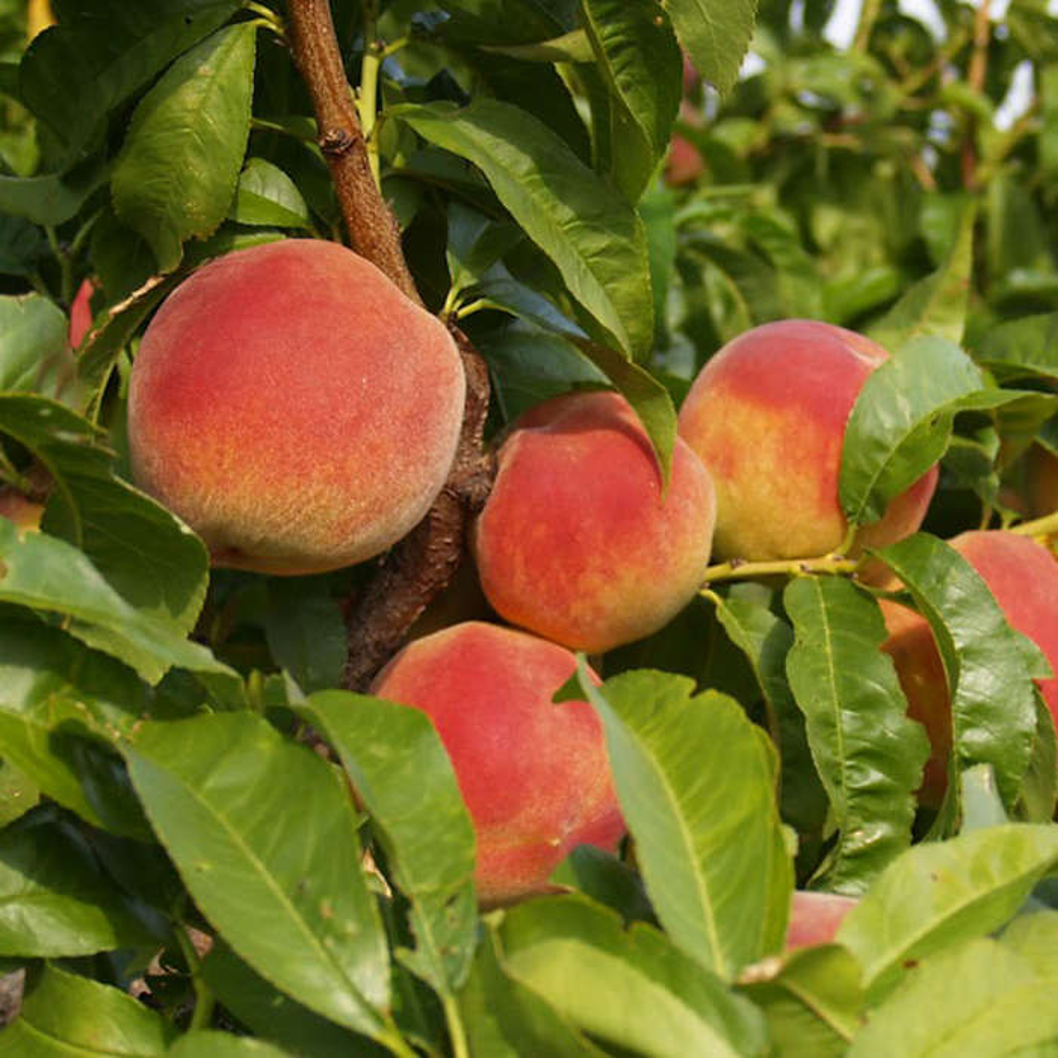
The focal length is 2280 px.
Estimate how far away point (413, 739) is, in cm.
47.1
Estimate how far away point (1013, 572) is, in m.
0.646
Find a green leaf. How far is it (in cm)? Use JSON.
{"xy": [268, 859], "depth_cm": 45.6}
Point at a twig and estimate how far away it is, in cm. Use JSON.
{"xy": [425, 543], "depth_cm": 60.9}
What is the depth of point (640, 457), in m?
0.605
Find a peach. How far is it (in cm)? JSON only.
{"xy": [295, 407], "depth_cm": 54.1}
